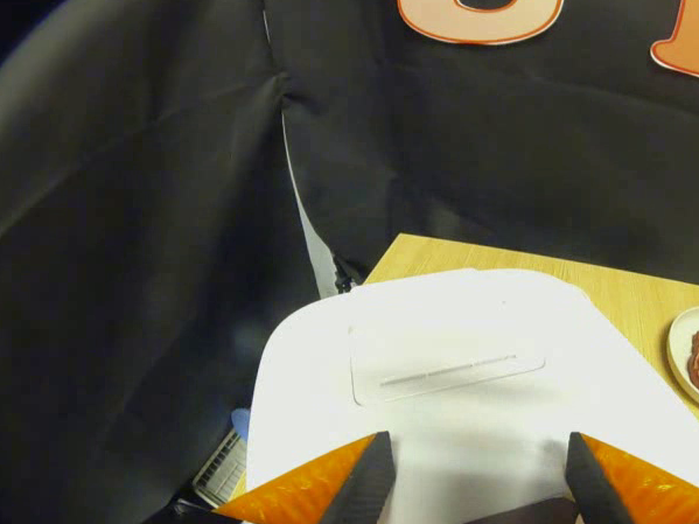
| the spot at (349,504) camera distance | 9.5 centimetres. |
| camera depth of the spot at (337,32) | 58.7 centimetres. |
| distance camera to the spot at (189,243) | 65.0 centimetres. |
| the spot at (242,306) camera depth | 80.2 centimetres. |
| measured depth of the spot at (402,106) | 60.9 centimetres. |
